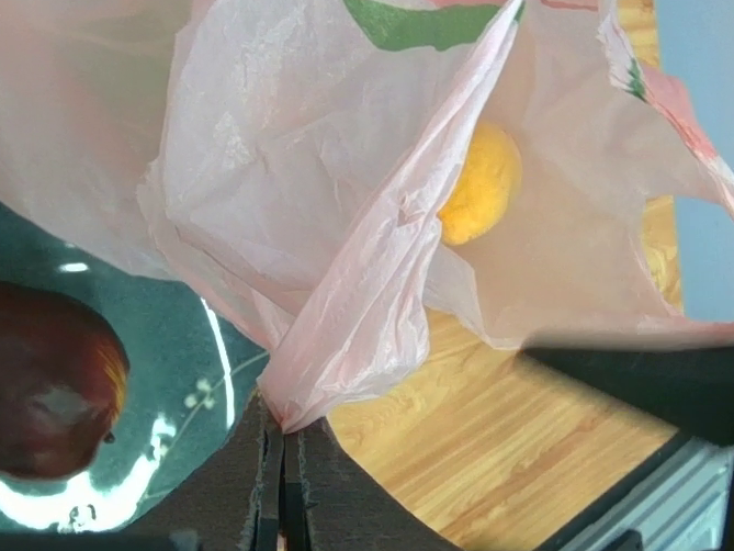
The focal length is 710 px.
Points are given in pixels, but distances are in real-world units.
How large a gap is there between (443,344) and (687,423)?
0.317 meters

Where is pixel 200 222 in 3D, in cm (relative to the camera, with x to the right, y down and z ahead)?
(-3.4, -1.1, 14.3)

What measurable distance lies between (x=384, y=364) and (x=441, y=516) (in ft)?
1.394

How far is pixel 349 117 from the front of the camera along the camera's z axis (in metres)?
0.141

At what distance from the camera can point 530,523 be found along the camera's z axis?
59.1 cm

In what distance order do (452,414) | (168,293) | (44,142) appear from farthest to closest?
(452,414) → (168,293) → (44,142)

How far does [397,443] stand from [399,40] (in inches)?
14.95

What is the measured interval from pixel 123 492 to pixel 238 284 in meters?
0.241

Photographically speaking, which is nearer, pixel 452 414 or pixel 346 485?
pixel 346 485

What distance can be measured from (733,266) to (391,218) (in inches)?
28.21

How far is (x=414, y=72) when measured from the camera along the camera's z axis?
0.140 meters

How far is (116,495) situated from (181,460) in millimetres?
38

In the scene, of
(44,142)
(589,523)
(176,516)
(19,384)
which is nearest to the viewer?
(176,516)

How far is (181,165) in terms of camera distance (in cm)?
14.2

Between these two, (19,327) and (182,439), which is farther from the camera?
(182,439)

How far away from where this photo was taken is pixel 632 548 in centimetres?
68.8

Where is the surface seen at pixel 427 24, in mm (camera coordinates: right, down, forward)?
(11, -47, 140)

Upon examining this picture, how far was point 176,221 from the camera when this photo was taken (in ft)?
0.468

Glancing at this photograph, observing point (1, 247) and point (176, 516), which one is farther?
point (1, 247)

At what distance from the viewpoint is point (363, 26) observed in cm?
14.0

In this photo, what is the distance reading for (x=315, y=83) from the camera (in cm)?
14.2

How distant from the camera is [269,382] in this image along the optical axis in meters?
0.121

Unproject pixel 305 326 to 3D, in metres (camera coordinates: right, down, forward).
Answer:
(-0.011, 0.009, 0.118)
